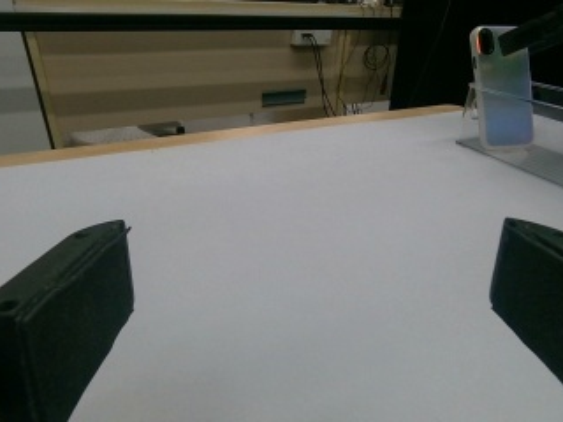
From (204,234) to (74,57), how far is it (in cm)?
121.2

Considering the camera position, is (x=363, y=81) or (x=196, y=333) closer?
(x=196, y=333)

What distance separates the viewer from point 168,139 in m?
0.509

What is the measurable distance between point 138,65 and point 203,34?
0.839ft

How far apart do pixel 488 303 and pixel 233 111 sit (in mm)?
1431

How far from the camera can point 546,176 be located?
399 millimetres

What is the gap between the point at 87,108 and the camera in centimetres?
128.6

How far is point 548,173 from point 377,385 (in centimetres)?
34.4

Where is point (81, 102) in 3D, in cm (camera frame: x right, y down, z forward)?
(-67.9, -36.8, 127.0)

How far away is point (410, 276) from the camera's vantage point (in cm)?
24.9

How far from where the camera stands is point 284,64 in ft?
5.060

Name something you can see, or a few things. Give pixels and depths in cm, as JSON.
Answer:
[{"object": "case", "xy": [504, 94], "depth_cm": 42.5}]

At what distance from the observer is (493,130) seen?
1.439ft

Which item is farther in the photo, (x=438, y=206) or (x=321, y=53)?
(x=321, y=53)

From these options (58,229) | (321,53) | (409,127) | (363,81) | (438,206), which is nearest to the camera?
(58,229)

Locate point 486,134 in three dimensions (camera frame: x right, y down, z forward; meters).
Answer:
(0.235, -0.088, 0.445)

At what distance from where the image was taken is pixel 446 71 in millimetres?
1435

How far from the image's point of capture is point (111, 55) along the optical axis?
124.1cm
